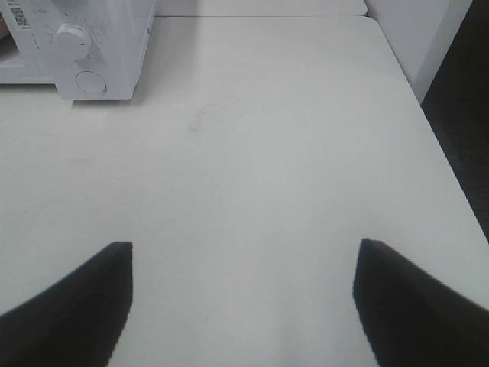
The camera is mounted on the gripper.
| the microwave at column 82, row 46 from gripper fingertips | 15.6 in |
